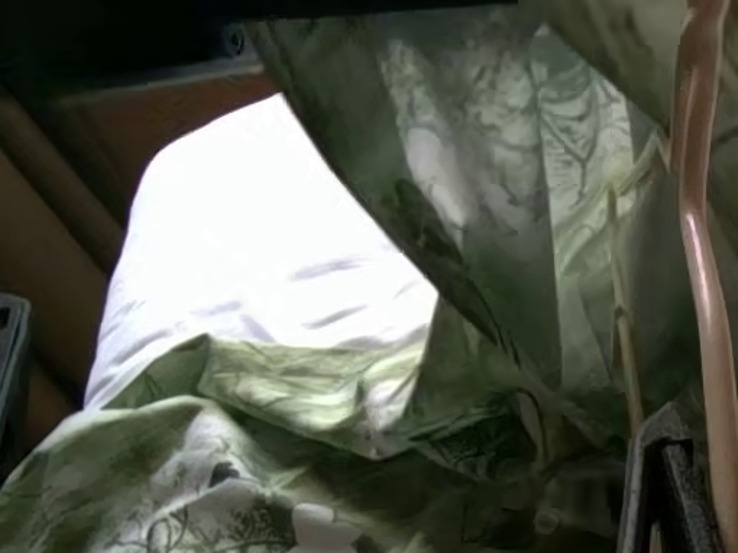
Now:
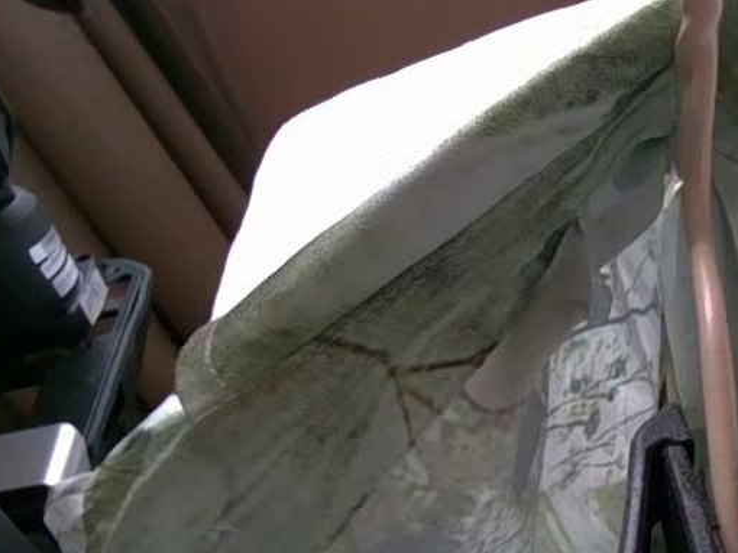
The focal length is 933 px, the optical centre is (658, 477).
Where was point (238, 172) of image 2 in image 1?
[109, 204]
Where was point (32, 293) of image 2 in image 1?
out of view
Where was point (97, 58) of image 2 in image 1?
out of view
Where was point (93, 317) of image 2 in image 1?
out of view
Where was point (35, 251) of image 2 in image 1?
out of view
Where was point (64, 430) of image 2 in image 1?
out of view
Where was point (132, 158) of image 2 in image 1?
out of view
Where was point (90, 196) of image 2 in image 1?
out of view
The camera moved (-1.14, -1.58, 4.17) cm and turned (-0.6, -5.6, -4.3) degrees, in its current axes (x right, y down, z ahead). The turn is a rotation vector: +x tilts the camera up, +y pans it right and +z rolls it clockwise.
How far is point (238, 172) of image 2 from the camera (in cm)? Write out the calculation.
Match in image 1: (109, 204)
Lens distortion: small
With the camera's turn undone = (109, 204) rotated by (0.6, 5.6, 4.3) degrees = (245, 172)
Parallax in x = 245 - 238 = 7 px, too small to triangulate
Estimated depth ~ 145.6 cm
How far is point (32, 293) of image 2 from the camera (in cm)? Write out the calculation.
Match in image 1: out of view, so can't triangulate
Estimated depth ~ 60.6 cm
